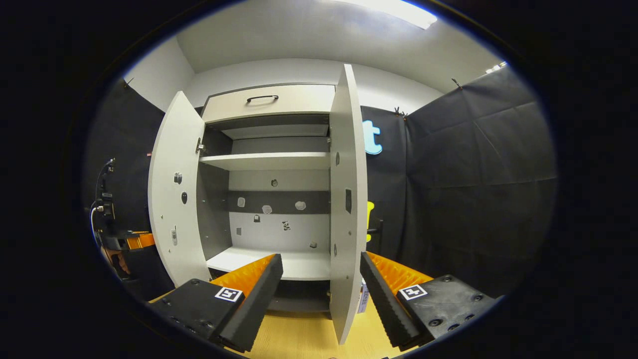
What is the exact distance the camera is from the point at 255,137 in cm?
31.8

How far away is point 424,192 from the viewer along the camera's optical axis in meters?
0.410

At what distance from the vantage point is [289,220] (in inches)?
13.24

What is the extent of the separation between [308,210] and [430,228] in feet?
1.174

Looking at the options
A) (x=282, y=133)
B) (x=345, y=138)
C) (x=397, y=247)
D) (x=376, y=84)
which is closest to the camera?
(x=345, y=138)

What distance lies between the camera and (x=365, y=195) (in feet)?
0.310

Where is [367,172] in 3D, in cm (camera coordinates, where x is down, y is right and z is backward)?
(-3.8, 14.3, -46.5)

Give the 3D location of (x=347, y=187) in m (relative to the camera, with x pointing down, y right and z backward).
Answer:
(0.004, 0.021, -0.118)

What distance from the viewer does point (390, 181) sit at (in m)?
0.476

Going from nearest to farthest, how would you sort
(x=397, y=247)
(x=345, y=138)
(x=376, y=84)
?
(x=345, y=138) < (x=397, y=247) < (x=376, y=84)

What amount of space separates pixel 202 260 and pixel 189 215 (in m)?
0.086

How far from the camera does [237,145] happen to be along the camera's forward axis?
32.1 cm

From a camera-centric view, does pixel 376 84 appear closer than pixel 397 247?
No

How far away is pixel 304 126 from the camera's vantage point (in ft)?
0.898

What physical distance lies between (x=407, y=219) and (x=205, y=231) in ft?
1.805

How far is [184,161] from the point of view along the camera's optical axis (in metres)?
0.156

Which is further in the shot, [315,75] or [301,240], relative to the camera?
[315,75]

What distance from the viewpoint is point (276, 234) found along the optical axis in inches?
13.00

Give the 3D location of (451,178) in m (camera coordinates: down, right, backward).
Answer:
(-0.015, 0.344, -0.313)

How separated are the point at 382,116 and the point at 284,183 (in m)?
0.432

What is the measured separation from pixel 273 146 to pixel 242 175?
101mm

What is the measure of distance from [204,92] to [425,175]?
1.001 metres

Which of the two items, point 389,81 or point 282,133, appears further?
point 389,81
